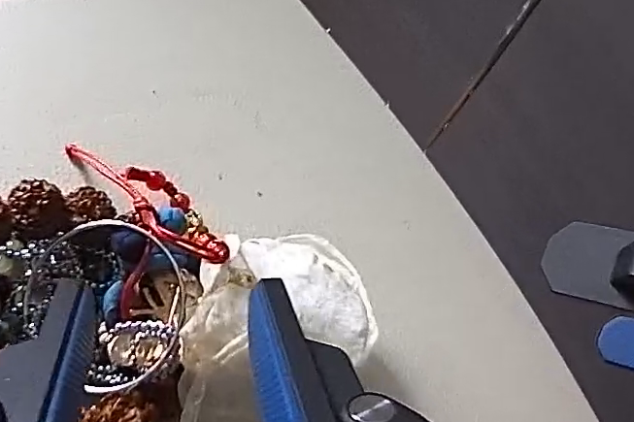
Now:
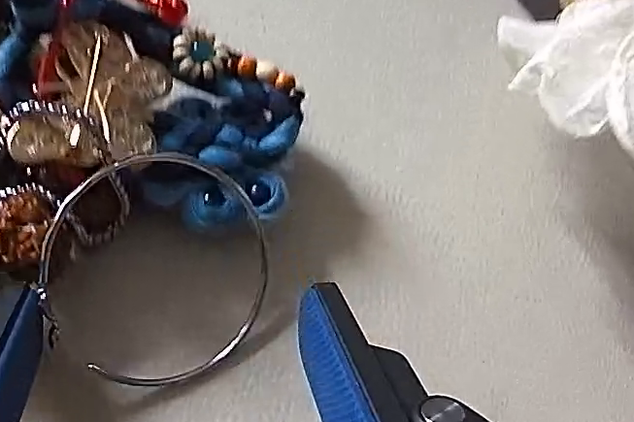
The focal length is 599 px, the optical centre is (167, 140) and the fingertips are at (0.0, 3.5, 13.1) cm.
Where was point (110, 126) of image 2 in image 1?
[183, 343]
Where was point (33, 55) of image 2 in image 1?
[128, 283]
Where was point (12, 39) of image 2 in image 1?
[118, 271]
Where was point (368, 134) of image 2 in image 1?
[356, 345]
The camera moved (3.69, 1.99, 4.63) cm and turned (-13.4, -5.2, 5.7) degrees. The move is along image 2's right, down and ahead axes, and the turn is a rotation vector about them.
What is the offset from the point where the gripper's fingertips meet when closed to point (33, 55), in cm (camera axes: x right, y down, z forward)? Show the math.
Same point in image 1: (128, 283)
Lens distortion: small
Without the rotation = (128, 283) rotated by (13.4, 5.2, -5.7) degrees = (190, 141)
Parallax in x = 190 − 33 = 157 px
Pixels from centre = 190 − 167 = 23 px
Depth = (focal length × move right − pixels from centre × move ahead) ÷ parallax = (599 × 3.69 − 23 × 4.63) ÷ 157 = (2210.31 − 106.49) ÷ 157 = 2103.82 ÷ 157 = 13.4 cm
Right of the camera = (x − centre x) × depth ÷ focal length = (33 − 167) × 13.4 ÷ 599 = -3.0 cm
Down from the camera = (y − centre y) × depth ÷ focal length = (55 − 140) × 13.4 ÷ 599 = -1.9 cm
From the fingertips = (right, down, depth) − fingertips = (-3.0, -1.9, 13.4) − (0.0, 3.5, 13.1) = (-3.0, -5.4, 0.3) cm
Is that point where the fingertips would close? no
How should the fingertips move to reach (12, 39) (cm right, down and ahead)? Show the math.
Same point in image 1: (118, 271)
Lens distortion: small
Without the rotation = (118, 271) rotated by (13.4, 5.2, -5.7) degrees = (179, 130)
Parallax in x = 179 − 12 = 167 px
Pixels from centre = 179 − 167 = 12 px
Depth = (focal length × move right − pixels from centre × move ahead) ÷ parallax = (599 × 3.69 − 12 × 4.63) ÷ 167 = (2210.31 − 55.56) ÷ 167 = 2154.75 ÷ 167 = 12.9 cm
Right of the camera ≈ -3.5 cm
Down from the camera ≈ -2.3 cm
From the fingertips = (right, down, depth) − fingertips = (-3.5, -2.3, 12.9) − (0.0, 3.5, 13.1) = (-3.5, -5.8, -0.2) cm
Is that point where the fingertips would close? no
